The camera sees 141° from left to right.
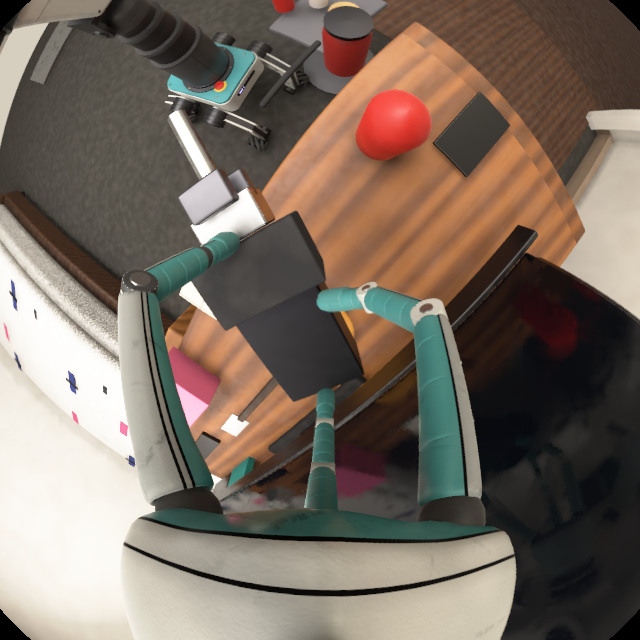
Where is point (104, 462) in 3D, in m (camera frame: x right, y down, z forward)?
(-1.847, 1.221, 1.441)

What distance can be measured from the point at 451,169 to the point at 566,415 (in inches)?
14.05

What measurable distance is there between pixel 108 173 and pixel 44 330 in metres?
1.01

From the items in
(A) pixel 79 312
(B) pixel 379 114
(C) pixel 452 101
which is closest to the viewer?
(B) pixel 379 114

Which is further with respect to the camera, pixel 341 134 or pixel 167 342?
pixel 167 342

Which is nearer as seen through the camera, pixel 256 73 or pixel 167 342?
pixel 167 342

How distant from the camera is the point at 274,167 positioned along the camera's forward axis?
3.452ft

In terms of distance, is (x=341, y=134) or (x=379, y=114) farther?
(x=341, y=134)

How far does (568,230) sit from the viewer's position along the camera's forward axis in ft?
1.07

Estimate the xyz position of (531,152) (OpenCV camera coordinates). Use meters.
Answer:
(0.363, -0.288, 0.273)

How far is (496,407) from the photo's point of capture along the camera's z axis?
182 millimetres

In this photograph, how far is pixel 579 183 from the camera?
2.652ft

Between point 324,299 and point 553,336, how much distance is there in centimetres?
20.2

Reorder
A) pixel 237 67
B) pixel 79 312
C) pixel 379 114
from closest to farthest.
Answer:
pixel 379 114, pixel 237 67, pixel 79 312

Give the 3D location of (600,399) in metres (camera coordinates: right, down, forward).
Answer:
(0.196, 0.056, 0.098)

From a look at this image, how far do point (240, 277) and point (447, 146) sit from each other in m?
0.35

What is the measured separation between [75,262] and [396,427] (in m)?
1.89

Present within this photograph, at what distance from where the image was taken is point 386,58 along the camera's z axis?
0.764 ft

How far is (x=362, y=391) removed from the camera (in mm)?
375

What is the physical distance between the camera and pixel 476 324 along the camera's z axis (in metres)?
0.26

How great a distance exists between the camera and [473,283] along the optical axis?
28.7 centimetres

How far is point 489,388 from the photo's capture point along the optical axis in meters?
0.20

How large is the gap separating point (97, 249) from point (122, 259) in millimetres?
258
